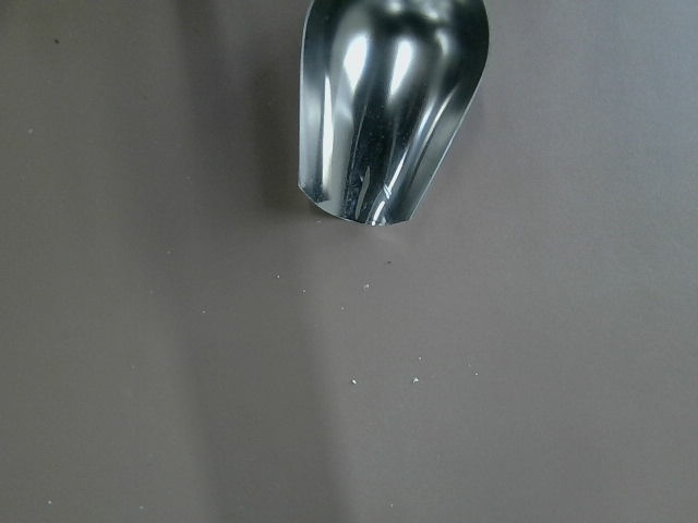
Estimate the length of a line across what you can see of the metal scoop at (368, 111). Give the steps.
Actual span ~ 9.1 cm
Opposite edges: (299, 111), (464, 113)
Span in the image = sqrt((464 - 299)**2 + (113 - 111)**2) = 165 px
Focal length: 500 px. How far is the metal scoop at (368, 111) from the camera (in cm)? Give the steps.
Depth = focal length * actual span / span in the image = 500 * 9.1 / 165 = 27.6 cm
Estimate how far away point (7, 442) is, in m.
0.343
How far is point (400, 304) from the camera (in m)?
0.316
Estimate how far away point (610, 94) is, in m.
0.294
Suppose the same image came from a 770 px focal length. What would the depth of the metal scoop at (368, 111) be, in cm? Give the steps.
Depth = focal length * actual span / span in the image = 770 * 9.1 / 165 = 42.5 cm
